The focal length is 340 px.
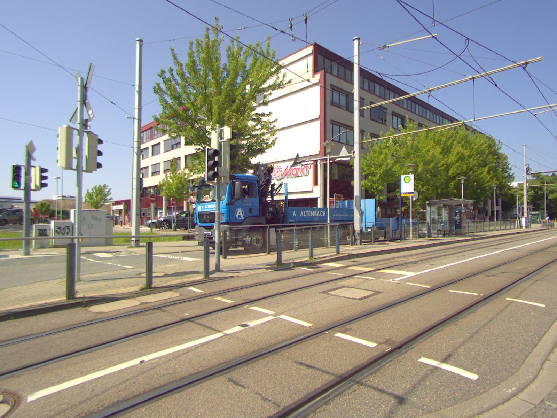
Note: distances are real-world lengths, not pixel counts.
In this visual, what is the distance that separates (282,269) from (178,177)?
68.2 feet

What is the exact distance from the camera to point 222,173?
29.8 ft

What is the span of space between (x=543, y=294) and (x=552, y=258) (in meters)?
6.46

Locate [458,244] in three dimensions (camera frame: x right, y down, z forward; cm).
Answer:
(877, 165, 1704)

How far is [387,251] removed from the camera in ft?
44.2

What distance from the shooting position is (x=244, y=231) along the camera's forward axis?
1309 centimetres

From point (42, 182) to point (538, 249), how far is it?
19646 millimetres

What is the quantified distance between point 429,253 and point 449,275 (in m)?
4.79

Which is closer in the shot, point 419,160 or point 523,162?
point 419,160

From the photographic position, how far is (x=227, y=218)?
41.6ft

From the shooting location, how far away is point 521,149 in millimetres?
43613

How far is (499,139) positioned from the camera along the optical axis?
4661 cm

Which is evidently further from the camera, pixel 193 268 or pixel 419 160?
pixel 419 160

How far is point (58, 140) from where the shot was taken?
23.1ft

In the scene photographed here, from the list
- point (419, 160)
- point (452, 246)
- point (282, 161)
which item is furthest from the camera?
point (282, 161)

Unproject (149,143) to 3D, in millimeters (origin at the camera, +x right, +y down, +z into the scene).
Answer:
(-23923, -11700, 62933)

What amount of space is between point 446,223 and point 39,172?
25.2 m

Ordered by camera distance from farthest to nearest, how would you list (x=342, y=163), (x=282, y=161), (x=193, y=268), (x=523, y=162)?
(x=523, y=162)
(x=342, y=163)
(x=282, y=161)
(x=193, y=268)

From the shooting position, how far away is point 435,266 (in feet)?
31.4

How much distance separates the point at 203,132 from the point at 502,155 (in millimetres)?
42471

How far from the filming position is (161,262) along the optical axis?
9560 mm

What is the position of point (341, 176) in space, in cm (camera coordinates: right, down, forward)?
(810, -407, 4439)

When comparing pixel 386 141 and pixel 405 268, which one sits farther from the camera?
pixel 386 141
